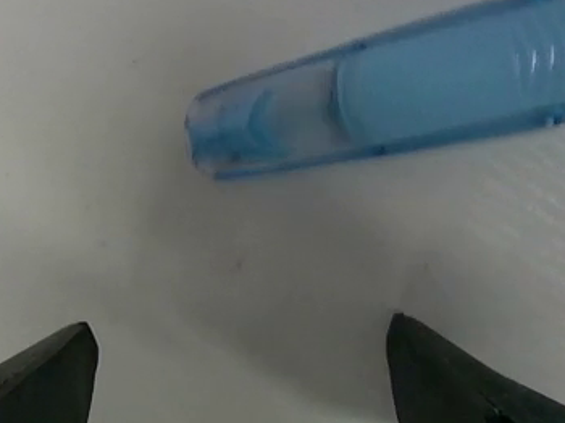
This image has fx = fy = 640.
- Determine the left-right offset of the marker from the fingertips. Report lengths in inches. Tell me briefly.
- 2.0in to the right or so.
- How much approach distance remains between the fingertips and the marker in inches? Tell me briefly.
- Still 0.9in.
